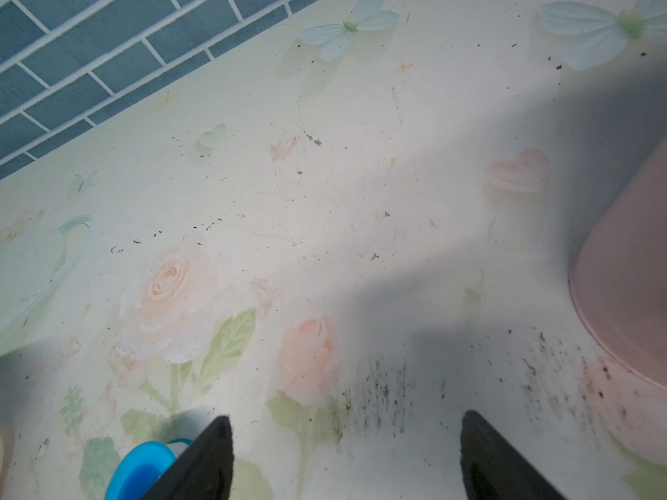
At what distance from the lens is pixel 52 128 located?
1.549ft

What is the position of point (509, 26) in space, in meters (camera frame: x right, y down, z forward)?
(0.153, -0.181, 0.256)

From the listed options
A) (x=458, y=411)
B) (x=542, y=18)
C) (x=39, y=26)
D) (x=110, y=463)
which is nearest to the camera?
(x=458, y=411)

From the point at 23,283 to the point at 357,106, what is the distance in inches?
16.13

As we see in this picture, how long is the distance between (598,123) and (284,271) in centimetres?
23.3

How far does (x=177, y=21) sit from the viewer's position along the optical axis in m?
0.391

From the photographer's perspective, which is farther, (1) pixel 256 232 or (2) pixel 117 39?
(2) pixel 117 39

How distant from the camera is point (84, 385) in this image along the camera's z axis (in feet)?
0.784

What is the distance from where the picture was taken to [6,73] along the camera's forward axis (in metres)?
0.406

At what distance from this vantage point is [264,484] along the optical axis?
0.162 m

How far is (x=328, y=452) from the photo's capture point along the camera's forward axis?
159mm

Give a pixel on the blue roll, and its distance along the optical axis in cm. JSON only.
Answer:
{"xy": [139, 475], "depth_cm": 16.8}

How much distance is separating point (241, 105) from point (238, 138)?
5.2cm

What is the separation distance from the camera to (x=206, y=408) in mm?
194

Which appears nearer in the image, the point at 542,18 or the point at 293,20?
the point at 542,18

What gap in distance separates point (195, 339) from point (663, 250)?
256 millimetres

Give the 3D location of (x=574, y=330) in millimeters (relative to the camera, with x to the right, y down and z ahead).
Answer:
(124, 39, 146)

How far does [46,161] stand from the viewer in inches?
18.01
